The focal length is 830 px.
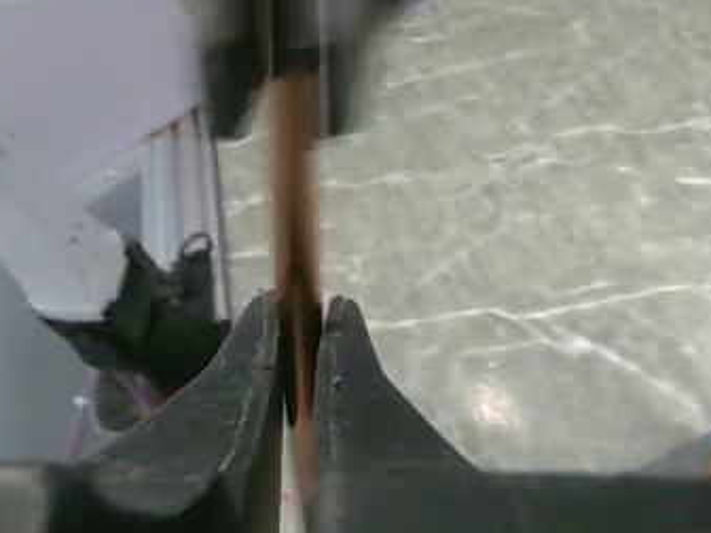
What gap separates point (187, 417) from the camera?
9.0 cm

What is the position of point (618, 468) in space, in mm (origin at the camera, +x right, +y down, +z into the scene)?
(152, 116, 492)

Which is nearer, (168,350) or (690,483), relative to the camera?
(690,483)

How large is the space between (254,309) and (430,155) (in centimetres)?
56.2

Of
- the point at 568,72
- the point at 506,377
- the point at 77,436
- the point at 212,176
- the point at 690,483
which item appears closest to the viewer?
the point at 690,483

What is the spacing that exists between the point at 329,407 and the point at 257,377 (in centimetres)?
1.3

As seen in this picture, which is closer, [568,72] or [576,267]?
[576,267]

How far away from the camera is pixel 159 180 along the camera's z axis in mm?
859

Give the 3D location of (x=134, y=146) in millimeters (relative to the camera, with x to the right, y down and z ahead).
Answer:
(-246, -133, 914)

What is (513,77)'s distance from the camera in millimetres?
674

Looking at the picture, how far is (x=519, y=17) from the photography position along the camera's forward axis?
0.701 meters

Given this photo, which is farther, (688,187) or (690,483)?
(688,187)

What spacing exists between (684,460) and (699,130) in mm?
230

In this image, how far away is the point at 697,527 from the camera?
0.033 metres

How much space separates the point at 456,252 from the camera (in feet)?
2.044

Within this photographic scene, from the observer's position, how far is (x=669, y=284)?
52.6 centimetres

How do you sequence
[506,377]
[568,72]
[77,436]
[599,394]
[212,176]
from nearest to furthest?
[599,394]
[506,377]
[568,72]
[77,436]
[212,176]

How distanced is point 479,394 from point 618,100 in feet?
0.787

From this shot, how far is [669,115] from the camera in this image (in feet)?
1.907

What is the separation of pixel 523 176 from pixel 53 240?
33.5 cm

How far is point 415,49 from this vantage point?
29.54 inches

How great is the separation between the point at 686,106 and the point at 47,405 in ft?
2.011

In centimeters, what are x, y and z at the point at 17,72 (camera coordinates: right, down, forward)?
(-33.5, -19.2, 80.6)
